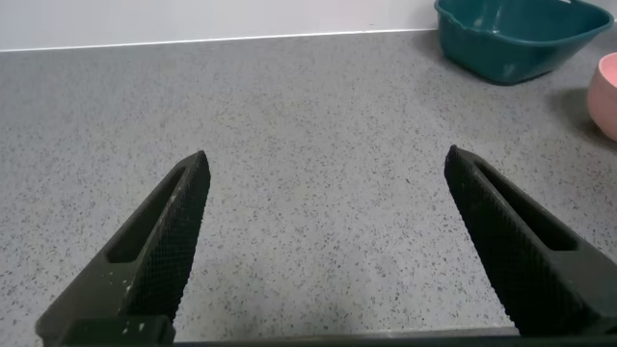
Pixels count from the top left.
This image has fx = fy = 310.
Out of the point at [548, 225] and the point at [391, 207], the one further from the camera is the point at [391, 207].
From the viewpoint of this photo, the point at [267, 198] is 33.0 centimeters away.
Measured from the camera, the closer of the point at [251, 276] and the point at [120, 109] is the point at [251, 276].
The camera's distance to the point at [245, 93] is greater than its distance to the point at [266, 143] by 8.3 centimeters.
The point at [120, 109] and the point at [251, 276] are 34.4 centimeters apart.
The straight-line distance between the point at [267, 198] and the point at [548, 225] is 27.0 centimeters.
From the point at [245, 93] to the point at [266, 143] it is 12.5 centimeters.
